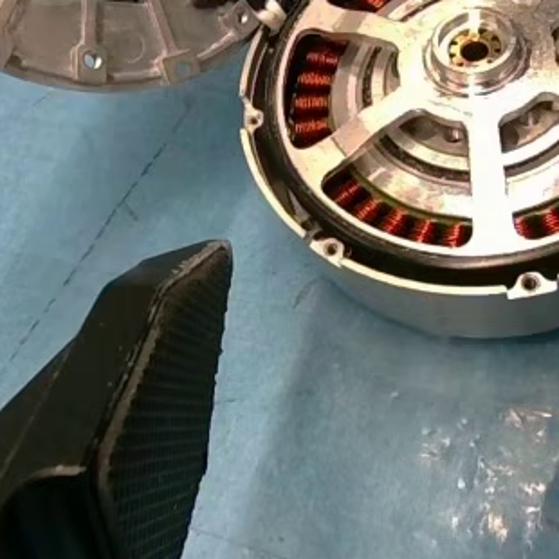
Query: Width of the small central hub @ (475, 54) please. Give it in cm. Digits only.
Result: 1.8
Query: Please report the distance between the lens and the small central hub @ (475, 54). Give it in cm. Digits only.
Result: 14.2
